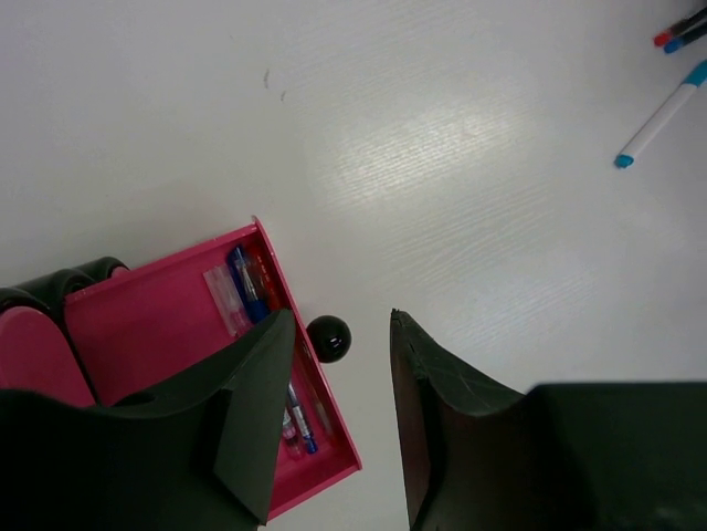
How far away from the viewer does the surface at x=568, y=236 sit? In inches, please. about 15.0 inches
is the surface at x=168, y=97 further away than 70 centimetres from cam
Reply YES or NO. NO
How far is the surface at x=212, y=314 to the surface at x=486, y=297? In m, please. about 0.229 metres
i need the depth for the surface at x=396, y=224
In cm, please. about 35.3 centimetres
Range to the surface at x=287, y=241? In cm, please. about 33.9 centimetres
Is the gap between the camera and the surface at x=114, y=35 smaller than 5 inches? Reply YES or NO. NO
